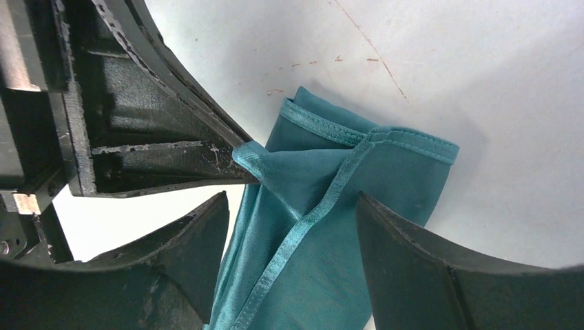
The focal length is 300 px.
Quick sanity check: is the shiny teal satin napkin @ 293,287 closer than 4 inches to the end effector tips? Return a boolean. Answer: true
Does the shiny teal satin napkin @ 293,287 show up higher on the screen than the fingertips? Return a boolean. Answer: false
